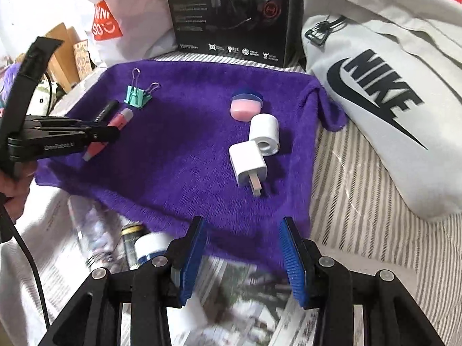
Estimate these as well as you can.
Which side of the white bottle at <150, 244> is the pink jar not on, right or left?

Left

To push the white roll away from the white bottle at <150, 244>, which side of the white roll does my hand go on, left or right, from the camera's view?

Left

